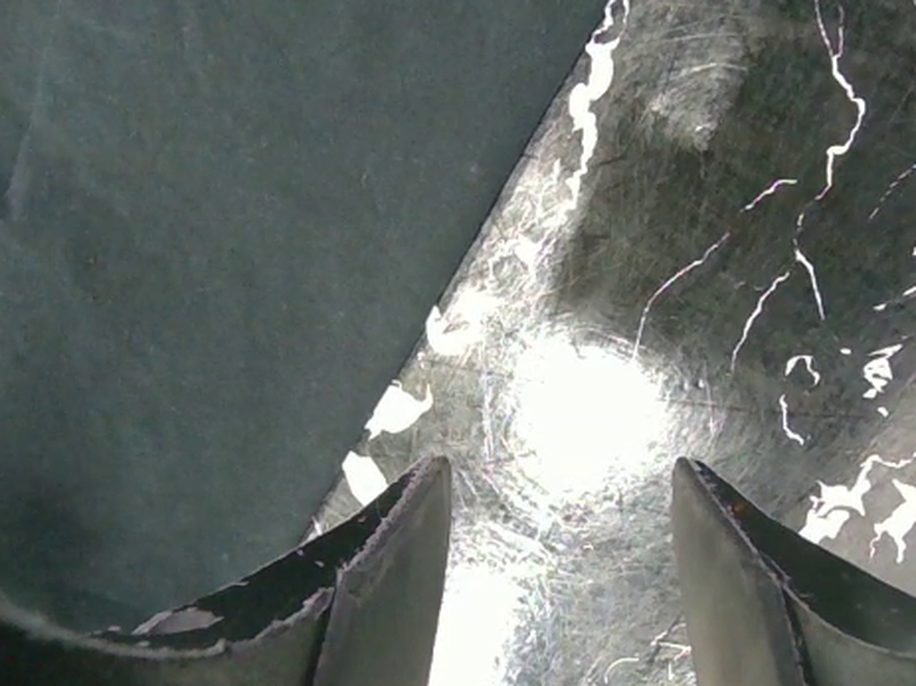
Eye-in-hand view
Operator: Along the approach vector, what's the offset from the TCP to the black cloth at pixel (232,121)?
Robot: 9.6 centimetres
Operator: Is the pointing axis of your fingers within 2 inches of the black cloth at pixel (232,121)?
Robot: no
